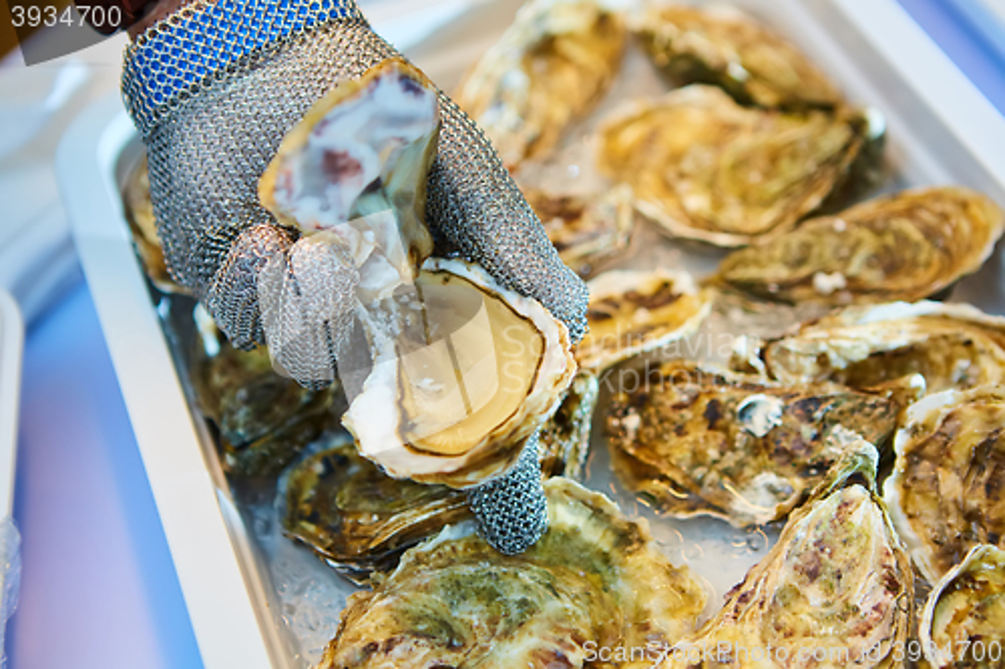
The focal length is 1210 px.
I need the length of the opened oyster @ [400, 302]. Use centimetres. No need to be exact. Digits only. 13
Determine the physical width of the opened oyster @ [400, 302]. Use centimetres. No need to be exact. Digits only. 7
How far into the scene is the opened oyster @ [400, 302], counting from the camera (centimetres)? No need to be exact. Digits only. 40
